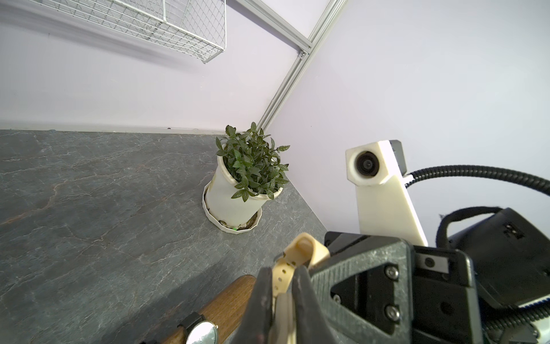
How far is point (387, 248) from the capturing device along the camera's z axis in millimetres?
103

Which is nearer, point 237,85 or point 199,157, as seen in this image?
point 199,157

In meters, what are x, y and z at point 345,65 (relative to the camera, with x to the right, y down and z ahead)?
(0.241, -0.345, 0.682)

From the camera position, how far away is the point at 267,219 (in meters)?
0.572

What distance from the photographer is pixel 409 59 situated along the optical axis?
1.889ft

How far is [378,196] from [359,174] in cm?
1.9

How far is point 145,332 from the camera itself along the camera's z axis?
0.282 meters

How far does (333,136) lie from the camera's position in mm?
724

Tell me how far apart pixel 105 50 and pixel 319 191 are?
0.700 metres

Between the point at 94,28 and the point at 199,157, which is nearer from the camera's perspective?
the point at 94,28

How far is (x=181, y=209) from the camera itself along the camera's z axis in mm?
438

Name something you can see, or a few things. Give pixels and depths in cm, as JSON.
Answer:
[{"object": "cream watch", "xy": [303, 247], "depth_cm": 10.7}]

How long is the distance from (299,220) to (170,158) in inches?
16.93

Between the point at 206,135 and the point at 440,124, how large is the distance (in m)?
0.718

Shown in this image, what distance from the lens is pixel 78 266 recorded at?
287mm

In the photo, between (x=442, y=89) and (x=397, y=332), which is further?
(x=442, y=89)

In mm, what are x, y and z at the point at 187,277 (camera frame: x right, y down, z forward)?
(-166, 187, 359)

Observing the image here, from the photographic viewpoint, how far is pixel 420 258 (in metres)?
0.113
